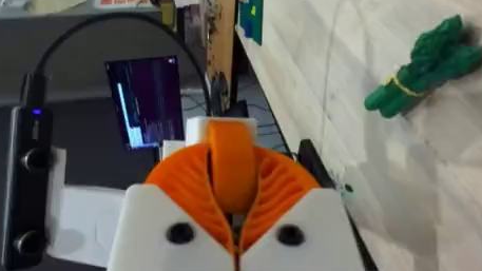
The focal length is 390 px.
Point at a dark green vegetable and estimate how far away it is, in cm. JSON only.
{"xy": [427, 64], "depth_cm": 23.6}
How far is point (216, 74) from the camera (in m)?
1.901
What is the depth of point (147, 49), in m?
3.640
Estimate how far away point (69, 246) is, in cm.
31.0
